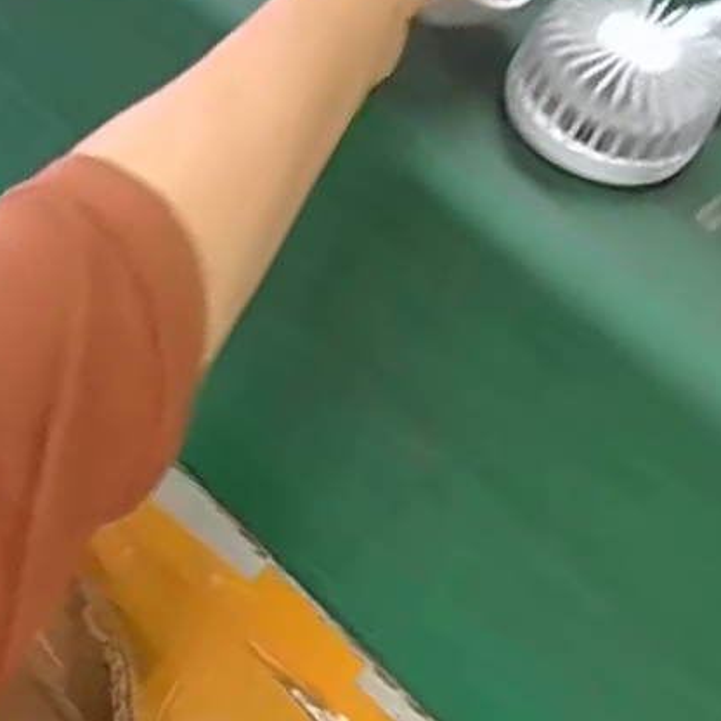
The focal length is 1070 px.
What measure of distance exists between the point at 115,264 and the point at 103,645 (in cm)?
11.0

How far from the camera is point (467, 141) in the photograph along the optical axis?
1.527 ft

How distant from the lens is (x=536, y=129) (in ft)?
1.511

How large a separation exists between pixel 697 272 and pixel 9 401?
318mm

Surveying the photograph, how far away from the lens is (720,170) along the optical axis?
494mm

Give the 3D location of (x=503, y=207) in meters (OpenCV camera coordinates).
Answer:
(0.058, -0.064, 0.450)

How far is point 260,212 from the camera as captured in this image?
31.6cm

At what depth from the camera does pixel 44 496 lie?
226mm

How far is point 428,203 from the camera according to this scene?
1.438ft

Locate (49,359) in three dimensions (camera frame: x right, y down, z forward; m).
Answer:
(-0.069, 0.000, 0.231)

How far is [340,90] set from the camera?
34.9 cm

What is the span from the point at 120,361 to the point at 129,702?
0.320 feet

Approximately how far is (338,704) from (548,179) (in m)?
0.243

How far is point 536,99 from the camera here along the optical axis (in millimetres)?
457

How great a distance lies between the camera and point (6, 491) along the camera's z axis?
0.715 feet

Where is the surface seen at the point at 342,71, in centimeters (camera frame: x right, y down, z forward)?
(-0.7, -9.5, 34.8)
